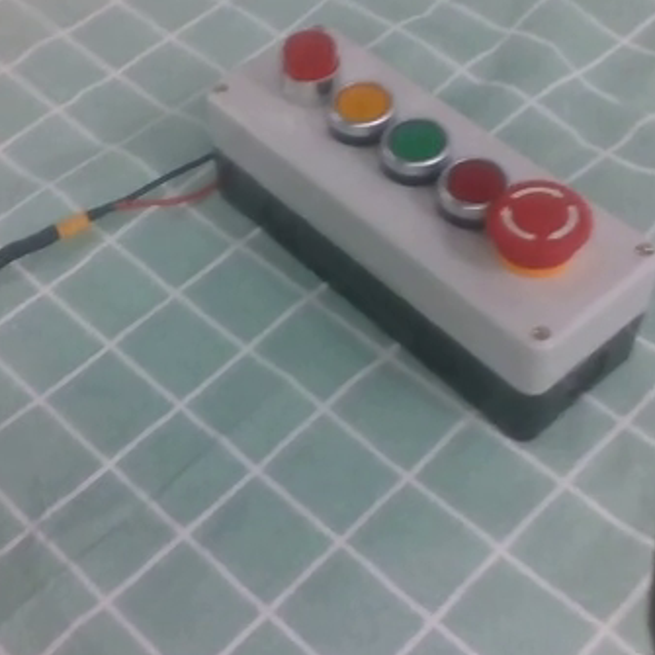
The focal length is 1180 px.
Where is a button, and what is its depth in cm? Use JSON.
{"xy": [538, 221], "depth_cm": 44.3}
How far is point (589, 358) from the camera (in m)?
0.47
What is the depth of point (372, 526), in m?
0.46
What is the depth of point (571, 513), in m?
0.46
